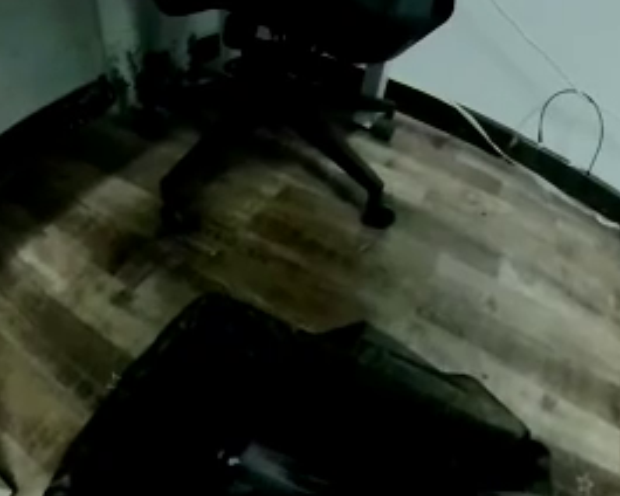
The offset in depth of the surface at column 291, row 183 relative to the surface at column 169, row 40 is -22.9 centimetres.
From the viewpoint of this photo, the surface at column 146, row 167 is 81.3 centimetres away.
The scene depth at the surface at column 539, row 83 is 82.7 centimetres.
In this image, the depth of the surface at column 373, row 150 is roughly 93.7 centimetres.
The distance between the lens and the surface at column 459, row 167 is 94.2 centimetres.
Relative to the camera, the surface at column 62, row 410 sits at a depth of 44.1 centimetres.
